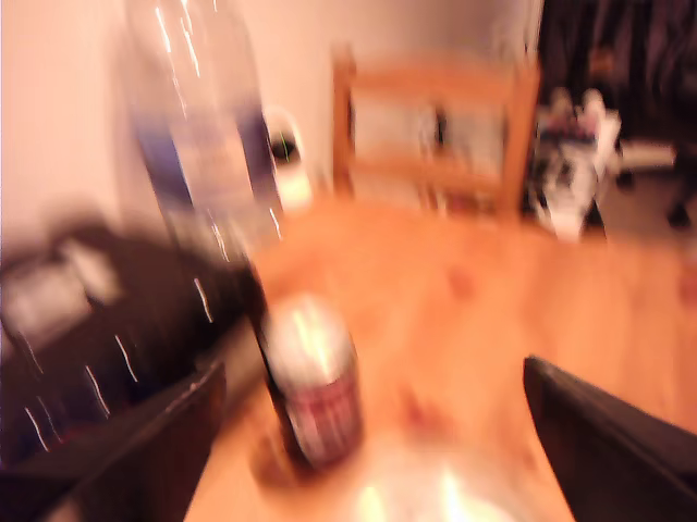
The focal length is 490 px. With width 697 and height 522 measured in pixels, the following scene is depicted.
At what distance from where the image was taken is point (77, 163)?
549mm

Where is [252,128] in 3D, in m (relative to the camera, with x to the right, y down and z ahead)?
(-0.120, -0.160, 0.572)

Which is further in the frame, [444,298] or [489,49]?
[489,49]

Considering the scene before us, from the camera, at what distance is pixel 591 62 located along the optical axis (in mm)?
2400

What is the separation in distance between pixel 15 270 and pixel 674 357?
592mm

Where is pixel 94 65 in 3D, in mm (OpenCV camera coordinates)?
(-282, -217, 533)

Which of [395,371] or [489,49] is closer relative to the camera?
[395,371]

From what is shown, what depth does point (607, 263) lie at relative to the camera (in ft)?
1.879

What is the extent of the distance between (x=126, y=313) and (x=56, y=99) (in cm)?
28.7

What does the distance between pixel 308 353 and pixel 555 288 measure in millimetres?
332

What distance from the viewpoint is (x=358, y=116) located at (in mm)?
1068

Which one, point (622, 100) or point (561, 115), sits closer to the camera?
point (561, 115)

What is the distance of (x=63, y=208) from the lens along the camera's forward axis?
54.9 centimetres

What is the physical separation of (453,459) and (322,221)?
413 millimetres

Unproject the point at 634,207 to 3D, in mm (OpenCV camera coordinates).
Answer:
(1184, -255, 2108)

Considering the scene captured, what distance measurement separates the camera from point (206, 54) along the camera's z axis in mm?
518

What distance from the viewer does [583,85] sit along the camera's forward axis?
8.029 ft

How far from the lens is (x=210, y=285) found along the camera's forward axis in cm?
39.1

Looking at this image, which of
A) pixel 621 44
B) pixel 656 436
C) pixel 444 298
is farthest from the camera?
pixel 621 44

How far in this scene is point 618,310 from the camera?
506 millimetres

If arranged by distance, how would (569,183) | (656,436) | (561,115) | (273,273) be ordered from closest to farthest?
(656,436) → (273,273) → (569,183) → (561,115)

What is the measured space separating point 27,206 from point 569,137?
1681 mm

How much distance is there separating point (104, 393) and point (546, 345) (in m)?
0.377
